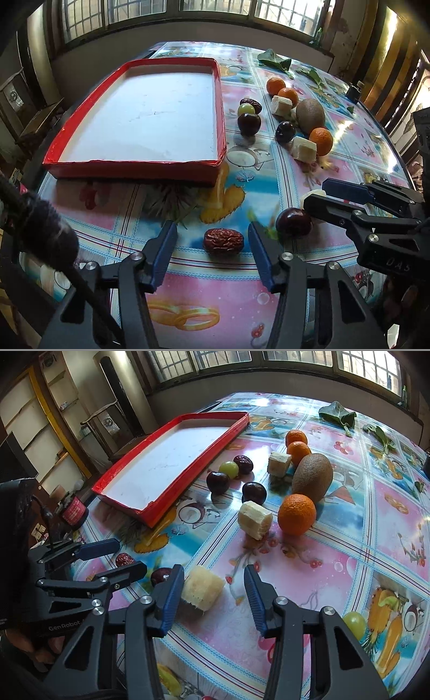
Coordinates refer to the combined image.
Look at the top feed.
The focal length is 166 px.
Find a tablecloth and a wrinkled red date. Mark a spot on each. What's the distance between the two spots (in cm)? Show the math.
Tablecloth: at (349, 150), depth ≈ 20.5 cm
Wrinkled red date: at (224, 241), depth ≈ 10.6 cm
Gap across the image ≈ 24.0 cm
Depth gap = 20.5 − 10.6 = 9.9 cm
Distance = √(gap across the image² + depth gap²) = √(24.0² + 9.9²) = 26.0 cm
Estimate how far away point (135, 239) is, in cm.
11.2
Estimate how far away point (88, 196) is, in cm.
12.6
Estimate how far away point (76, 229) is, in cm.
10.7
